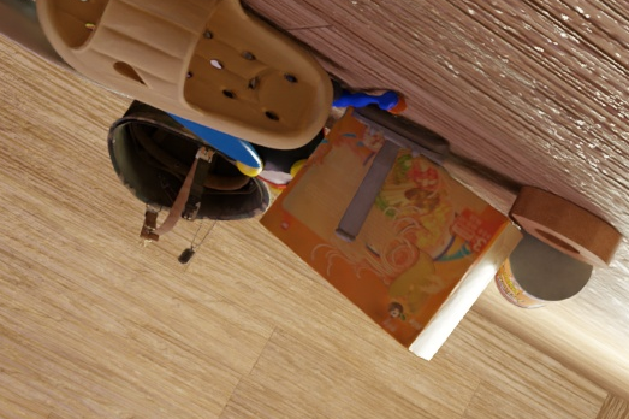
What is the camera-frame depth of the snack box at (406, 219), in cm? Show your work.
Opposite edges: (308, 159), (477, 299)
Actual span across the line of sight: about 20.3 cm
Span in the image = sqrt((477 - 308)^2 + (299 - 159)^2) = 219 px
Focal length: about 1100 px
Distance from the camera = focal length * actual span / span in the image = 1100 * 20.3 / 219 = 102.0 cm
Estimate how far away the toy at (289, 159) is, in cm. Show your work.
Opposite edges: (255, 151), (325, 133)
Actual span across the line of sight: about 8.1 cm
Span in the image = sqrt((325 - 255)^2 + (151 - 133)^2) = 72 px
Distance from the camera = focal length * actual span / span in the image = 1100 * 8.1 / 72 = 123.8 cm
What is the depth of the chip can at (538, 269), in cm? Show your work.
Opposite edges: (509, 255), (580, 291)
Actual span across the line of sight: about 7.9 cm
Span in the image = sqrt((580 - 509)^2 + (291 - 255)^2) = 80 px
Distance from the camera = focal length * actual span / span in the image = 1100 * 7.9 / 80 = 108.6 cm
